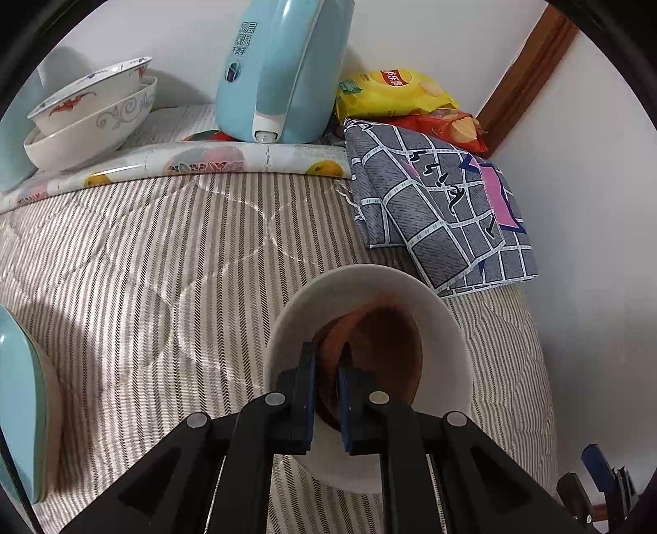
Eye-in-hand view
> depth of the point at x=375, y=322
12.4cm
> Depth to the point at x=122, y=262, please.
15.2cm
> For my depth test, please say which of the point at x=382, y=435 and the point at x=164, y=122 is the farther object.
The point at x=164, y=122
> Of the point at x=377, y=319 and the point at x=428, y=141, which is a longer way from the camera?
The point at x=428, y=141
> How far into the scene is the point at x=123, y=344, counting from the camera?
12.9cm
> Roughly how far is the point at x=428, y=141 from the point at x=164, y=122 in the actual scene?
34.0cm
